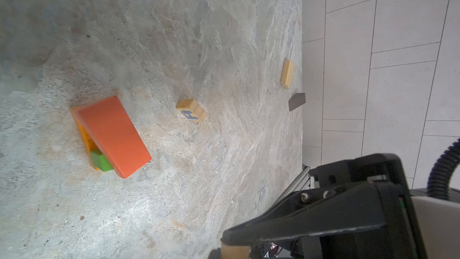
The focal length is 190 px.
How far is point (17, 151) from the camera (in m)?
0.155
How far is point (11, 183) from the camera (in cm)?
15.5
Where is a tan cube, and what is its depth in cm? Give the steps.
Position in the image: (187, 106)
Edge pixels: (181, 100), (202, 121)
Size in pixels = √((202 − 181)² + (121 − 100)²) = 30 px
Real size ≈ 3.9 cm
Distance = focal length × real size / size in pixels = 190 × 3.9 / 30 = 24.7 cm
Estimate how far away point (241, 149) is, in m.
0.393
